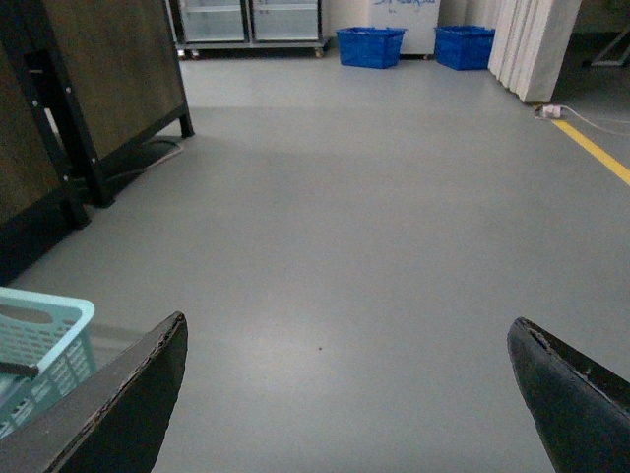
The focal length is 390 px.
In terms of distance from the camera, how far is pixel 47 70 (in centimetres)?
101.9

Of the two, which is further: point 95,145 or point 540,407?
point 95,145

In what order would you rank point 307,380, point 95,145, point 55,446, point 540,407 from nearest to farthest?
point 55,446
point 540,407
point 307,380
point 95,145

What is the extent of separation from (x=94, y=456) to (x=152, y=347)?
0.073 feet

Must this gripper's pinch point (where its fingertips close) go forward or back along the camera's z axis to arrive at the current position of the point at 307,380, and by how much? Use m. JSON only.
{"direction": "forward", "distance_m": 0.591}

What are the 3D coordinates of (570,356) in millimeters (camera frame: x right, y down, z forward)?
(53, 24, 81)

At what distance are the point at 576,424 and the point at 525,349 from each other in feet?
0.061

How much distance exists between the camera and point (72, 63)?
3.515ft

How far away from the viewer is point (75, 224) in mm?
1127

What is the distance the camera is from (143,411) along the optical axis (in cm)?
7.8

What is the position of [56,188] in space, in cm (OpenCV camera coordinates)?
(-69.8, -14.1, 104.7)

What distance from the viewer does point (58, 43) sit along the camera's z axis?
1.024 meters

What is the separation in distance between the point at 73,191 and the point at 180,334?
1222 mm

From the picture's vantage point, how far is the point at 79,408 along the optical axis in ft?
0.218

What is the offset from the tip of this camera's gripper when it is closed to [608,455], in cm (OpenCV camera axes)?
(4.5, 1.6, -3.0)

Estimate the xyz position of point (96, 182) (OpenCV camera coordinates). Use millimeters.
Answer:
(-678, -181, 1208)

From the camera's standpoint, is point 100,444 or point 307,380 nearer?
point 100,444

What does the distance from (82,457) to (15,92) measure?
1.151 meters

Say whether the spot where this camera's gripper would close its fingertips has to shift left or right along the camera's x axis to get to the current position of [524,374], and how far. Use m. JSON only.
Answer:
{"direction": "right", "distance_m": 0.042}

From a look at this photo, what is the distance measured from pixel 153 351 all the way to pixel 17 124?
1116mm

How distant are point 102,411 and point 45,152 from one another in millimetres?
1180

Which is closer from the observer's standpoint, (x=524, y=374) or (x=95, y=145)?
(x=524, y=374)

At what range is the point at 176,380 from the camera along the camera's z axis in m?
0.092

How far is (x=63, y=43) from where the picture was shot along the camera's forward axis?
104.2 cm

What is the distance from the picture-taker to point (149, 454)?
82 millimetres

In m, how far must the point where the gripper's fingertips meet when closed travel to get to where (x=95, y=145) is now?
1.318

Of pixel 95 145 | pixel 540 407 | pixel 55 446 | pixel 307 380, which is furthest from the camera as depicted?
pixel 95 145
